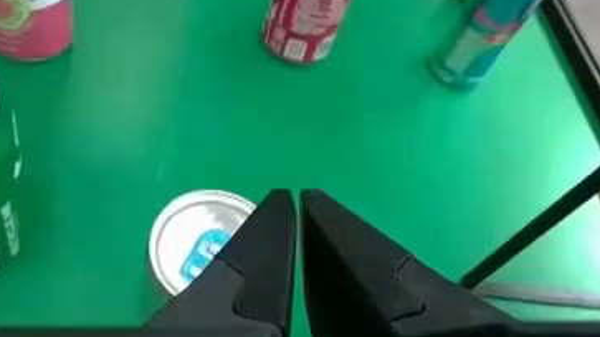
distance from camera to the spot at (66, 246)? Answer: around 13.1 inches
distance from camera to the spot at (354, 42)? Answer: around 20.7 inches
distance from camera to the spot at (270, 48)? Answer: around 18.6 inches
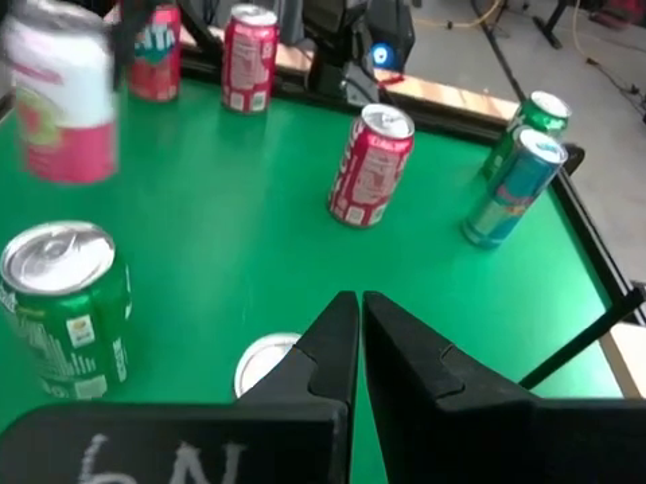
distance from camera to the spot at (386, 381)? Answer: around 3.2 inches
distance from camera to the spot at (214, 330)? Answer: around 14.6 inches
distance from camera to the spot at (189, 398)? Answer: around 12.9 inches
